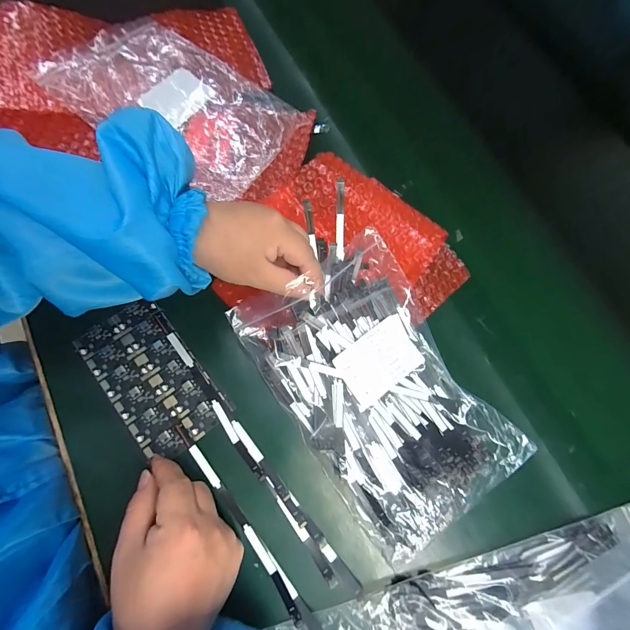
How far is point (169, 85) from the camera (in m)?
0.342
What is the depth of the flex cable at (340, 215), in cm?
28.3
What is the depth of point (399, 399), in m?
0.248
